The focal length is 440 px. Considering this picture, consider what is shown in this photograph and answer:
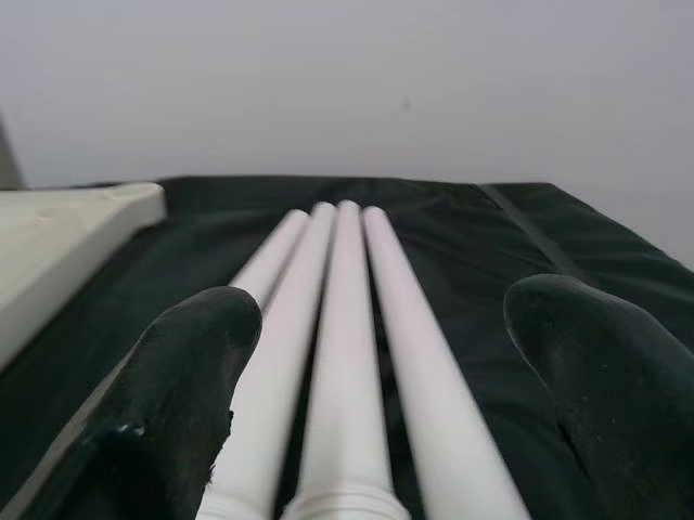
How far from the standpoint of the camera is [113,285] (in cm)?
32.7

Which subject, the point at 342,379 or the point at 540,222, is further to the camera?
the point at 540,222

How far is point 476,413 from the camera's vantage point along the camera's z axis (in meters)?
0.187

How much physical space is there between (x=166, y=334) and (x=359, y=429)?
128 mm

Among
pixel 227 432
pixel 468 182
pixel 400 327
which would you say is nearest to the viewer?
pixel 227 432

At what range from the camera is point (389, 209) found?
0.506 m

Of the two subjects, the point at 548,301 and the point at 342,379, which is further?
the point at 342,379

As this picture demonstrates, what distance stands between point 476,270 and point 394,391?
0.576 ft

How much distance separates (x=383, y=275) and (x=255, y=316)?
207 mm

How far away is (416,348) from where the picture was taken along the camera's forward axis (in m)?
0.221

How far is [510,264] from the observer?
15.10 inches

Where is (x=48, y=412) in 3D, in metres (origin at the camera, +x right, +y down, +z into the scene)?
(-0.143, 0.076, 0.208)

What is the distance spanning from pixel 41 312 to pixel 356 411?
0.234m

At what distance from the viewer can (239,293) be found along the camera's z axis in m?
0.096

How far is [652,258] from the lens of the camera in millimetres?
379

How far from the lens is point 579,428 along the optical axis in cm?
7.5

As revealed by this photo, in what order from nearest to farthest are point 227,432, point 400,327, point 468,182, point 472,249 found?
point 227,432, point 400,327, point 472,249, point 468,182

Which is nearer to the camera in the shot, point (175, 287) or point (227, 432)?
point (227, 432)

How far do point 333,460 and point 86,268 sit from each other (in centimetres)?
28.7

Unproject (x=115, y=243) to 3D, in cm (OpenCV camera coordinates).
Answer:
(-21.3, -1.0, 39.9)

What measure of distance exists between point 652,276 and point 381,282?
0.763 ft

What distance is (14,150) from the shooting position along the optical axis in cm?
57.7

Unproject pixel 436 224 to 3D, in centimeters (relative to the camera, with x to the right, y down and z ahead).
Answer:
(9.5, -3.1, 46.8)
